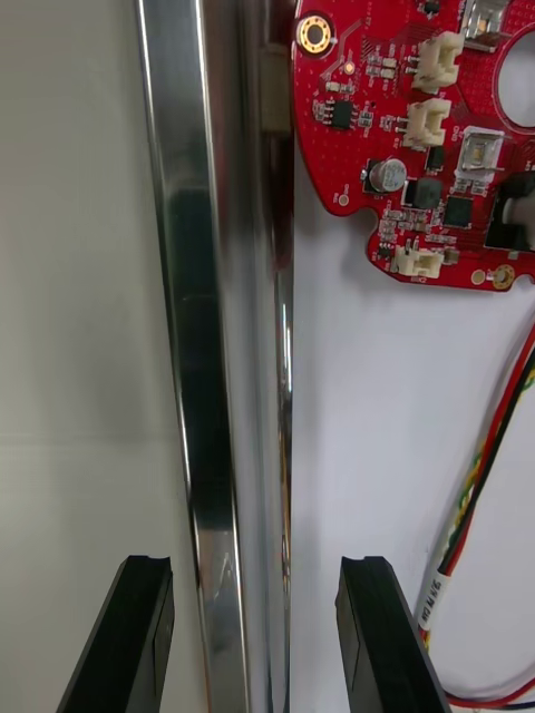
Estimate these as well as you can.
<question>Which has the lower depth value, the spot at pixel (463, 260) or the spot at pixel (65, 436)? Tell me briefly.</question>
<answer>The spot at pixel (463, 260) sits closer.</answer>
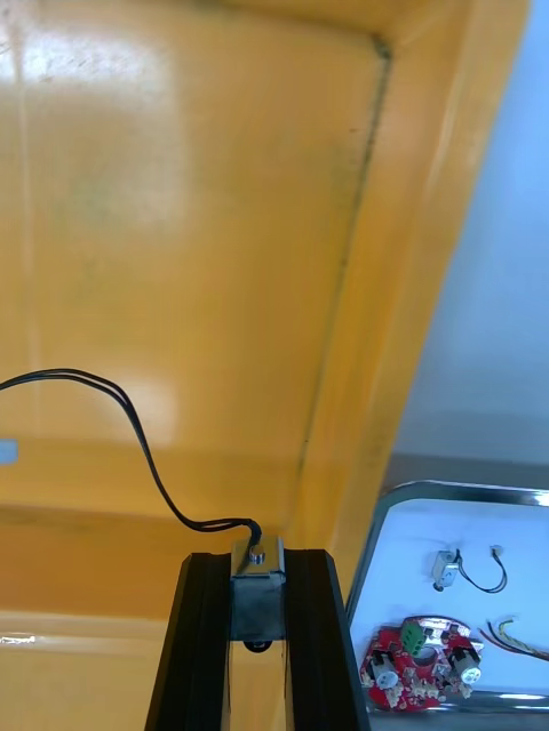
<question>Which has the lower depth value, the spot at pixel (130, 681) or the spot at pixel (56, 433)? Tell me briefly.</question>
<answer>The spot at pixel (56, 433) sits closer.</answer>
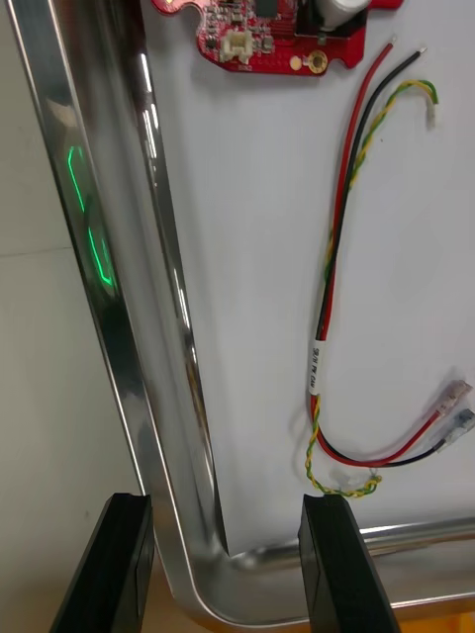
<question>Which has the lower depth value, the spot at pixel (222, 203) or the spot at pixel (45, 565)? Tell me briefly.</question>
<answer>The spot at pixel (222, 203) sits closer.</answer>
